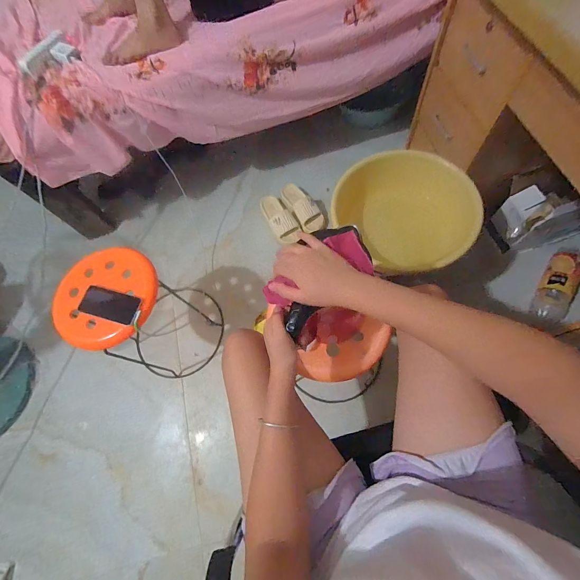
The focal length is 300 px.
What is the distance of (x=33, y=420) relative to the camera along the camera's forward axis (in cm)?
109.8

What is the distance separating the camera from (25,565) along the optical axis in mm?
927

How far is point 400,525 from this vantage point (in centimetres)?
35.8

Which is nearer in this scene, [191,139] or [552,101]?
[552,101]

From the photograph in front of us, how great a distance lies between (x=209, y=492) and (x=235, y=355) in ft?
2.189

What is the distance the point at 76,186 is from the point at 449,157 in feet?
4.648

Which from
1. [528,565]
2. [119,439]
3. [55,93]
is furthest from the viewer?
[119,439]

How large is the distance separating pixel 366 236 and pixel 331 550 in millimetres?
782

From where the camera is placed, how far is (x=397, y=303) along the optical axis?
379 mm

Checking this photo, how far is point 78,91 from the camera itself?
0.862m

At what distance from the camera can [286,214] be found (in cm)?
119.6

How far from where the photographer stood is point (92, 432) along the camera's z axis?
1074 mm

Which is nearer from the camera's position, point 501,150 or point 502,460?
point 502,460

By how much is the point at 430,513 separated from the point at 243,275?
0.987 metres

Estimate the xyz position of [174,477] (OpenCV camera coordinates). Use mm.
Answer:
(-385, 624, 988)

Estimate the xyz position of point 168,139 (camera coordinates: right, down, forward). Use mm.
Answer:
(-413, -514, 1013)

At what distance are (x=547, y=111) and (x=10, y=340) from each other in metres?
1.865

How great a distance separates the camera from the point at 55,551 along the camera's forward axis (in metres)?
0.942

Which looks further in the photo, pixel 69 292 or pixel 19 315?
pixel 19 315

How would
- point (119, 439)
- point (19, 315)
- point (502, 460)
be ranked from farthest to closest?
point (19, 315), point (119, 439), point (502, 460)

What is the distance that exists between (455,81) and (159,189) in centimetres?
113.5

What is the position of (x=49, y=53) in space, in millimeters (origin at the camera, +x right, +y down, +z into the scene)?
(-714, -703, 884)

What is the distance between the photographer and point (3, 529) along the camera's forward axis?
963mm
